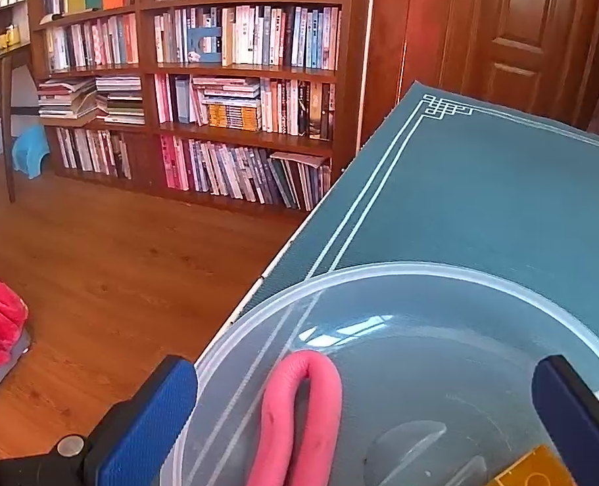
Q1. What is the true 3D distance from the surface at (502, 369) to the surface at (370, 165)?
1: 9.6in
2: 5.1in
A1. 1

Q2. Which is farther out, the surface at (364, 320) or the surface at (383, 8)?
1: the surface at (364, 320)
2: the surface at (383, 8)
A2. 2

Q3. The surface at (502, 369) or the surface at (60, 138): which one is farther away from the camera?
1: the surface at (60, 138)
2: the surface at (502, 369)
A3. 1

